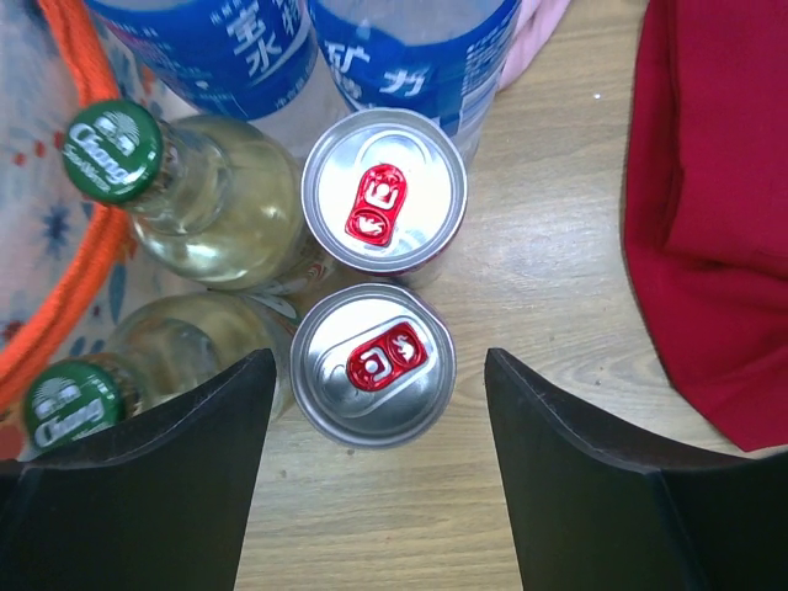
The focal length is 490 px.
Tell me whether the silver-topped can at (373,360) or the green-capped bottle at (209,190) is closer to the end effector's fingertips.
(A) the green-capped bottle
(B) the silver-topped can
(B)

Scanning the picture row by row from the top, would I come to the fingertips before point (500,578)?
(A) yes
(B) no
(A)

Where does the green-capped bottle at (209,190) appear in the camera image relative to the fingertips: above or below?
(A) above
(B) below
(A)

